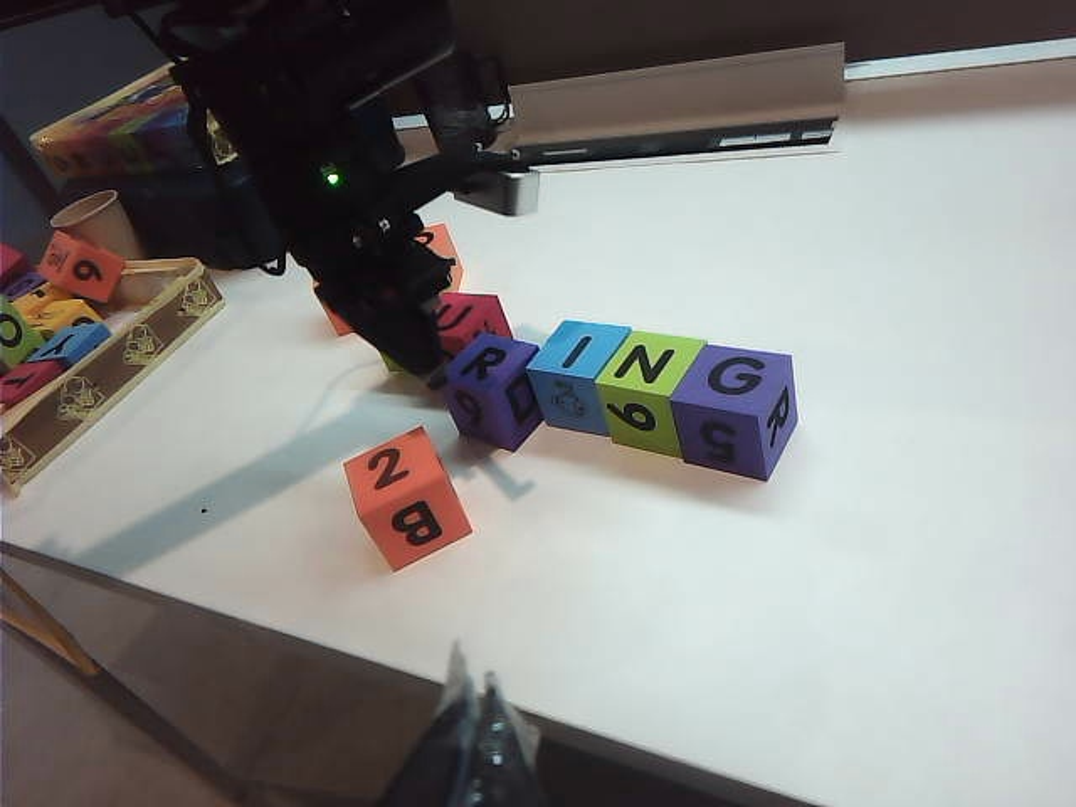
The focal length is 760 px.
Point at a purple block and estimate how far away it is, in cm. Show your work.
Pixel: (733, 402)
Edge pixels: (721, 469), (747, 350)
Size in pixels = √((747 − 721)² + (469 − 350)²) = 122 px
Real size ≈ 6.7 cm
Distance = focal length × real size / size in pixels = 760 × 6.7 / 122 = 41.7 cm
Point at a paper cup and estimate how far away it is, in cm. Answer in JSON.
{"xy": [94, 219], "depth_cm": 82.1}
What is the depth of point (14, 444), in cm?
61.0
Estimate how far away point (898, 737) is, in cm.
30.1
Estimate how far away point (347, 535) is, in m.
0.472
